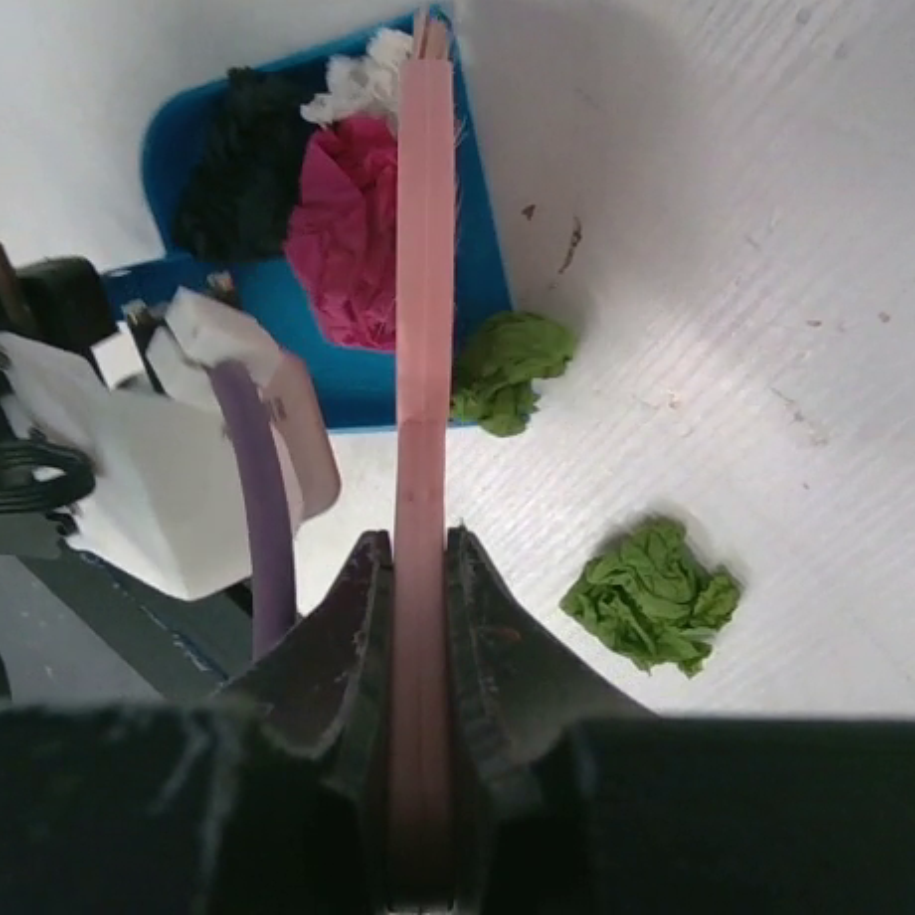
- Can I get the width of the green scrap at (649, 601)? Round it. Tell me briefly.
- My estimate is 4 cm.
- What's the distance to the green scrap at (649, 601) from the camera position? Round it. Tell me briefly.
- About 28 cm.
